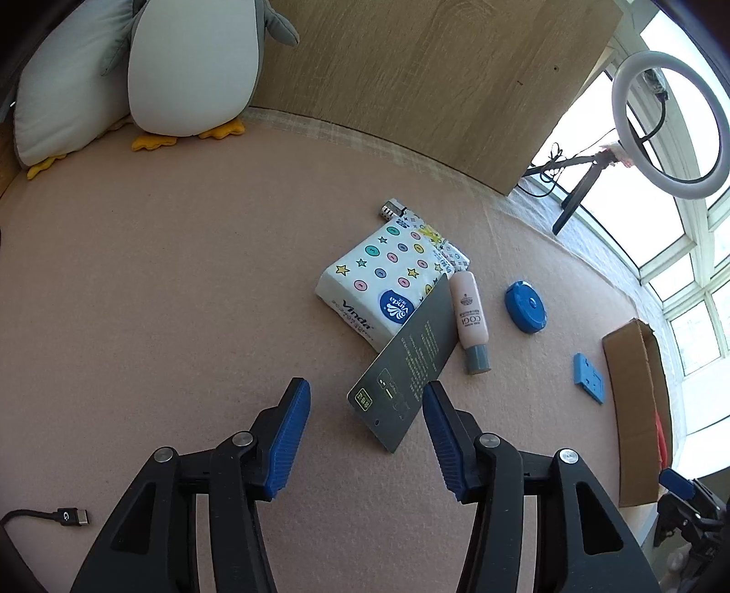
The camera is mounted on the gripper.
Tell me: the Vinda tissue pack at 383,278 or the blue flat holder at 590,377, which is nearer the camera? The Vinda tissue pack sits closer.
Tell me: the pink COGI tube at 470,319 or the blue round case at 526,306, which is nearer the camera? The pink COGI tube sits closer.
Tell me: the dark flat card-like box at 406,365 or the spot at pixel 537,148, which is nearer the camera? The dark flat card-like box at 406,365 sits closer.
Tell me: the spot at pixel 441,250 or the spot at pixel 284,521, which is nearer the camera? The spot at pixel 284,521 sits closer.
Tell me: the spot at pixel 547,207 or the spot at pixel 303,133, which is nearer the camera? The spot at pixel 303,133 sits closer.
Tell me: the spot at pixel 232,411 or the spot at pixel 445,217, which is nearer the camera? The spot at pixel 232,411 sits closer.
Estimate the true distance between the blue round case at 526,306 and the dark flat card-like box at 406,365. roughly 142mm
